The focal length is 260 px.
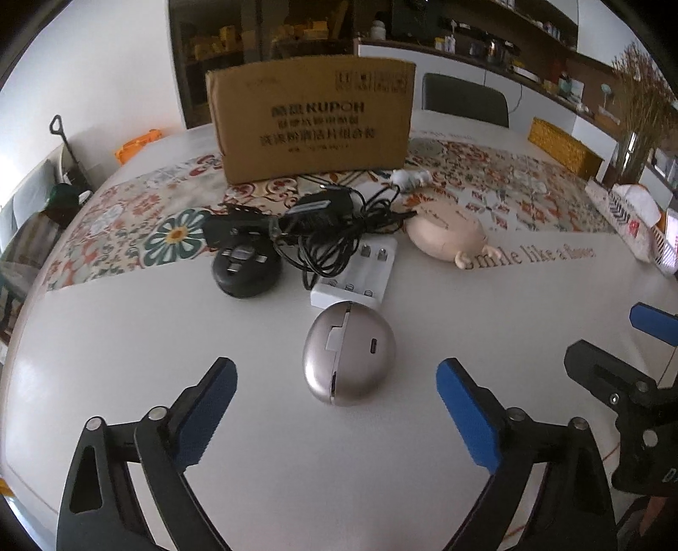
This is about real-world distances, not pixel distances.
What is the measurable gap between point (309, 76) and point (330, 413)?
0.296 meters

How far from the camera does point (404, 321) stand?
17.5 cm

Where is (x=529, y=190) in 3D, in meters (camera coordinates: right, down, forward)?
(0.322, -0.163, 0.323)

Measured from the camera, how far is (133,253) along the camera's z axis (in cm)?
22.4

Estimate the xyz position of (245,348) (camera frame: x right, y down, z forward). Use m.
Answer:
(-0.060, 0.039, 0.161)

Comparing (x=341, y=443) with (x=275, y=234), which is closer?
(x=341, y=443)

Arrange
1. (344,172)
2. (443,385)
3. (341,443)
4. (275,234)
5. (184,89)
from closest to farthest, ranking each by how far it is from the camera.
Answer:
(443,385) < (341,443) < (275,234) < (344,172) < (184,89)

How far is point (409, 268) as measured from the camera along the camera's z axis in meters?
0.206

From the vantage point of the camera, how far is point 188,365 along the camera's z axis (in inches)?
5.95

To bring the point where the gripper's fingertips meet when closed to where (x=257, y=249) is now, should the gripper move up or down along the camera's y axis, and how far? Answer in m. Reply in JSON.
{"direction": "up", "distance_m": 0.063}

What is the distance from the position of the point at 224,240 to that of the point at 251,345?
0.102 m

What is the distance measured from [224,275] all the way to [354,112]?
22.3 cm

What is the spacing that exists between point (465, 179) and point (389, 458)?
1.173 feet

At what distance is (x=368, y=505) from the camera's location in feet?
0.333

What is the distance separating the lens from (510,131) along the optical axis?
62.7 cm

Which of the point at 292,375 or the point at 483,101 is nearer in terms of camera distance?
the point at 292,375

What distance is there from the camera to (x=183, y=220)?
25.5cm

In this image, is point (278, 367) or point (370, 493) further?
point (278, 367)

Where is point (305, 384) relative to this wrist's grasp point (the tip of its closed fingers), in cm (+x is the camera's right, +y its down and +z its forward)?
(-1.8, 2.3, 1.7)

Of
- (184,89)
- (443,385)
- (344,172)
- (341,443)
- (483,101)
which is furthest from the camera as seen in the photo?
(184,89)

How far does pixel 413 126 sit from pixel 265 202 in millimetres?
420

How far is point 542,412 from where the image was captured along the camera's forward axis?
124 mm

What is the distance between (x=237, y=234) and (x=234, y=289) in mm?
57

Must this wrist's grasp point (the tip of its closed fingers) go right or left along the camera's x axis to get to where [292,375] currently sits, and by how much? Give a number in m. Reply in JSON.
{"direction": "left", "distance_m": 0.027}

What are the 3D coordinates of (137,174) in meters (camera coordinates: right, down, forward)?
(-0.406, -0.233, 0.380)

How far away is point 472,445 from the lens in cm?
6.7

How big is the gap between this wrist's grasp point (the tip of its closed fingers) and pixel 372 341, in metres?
0.021
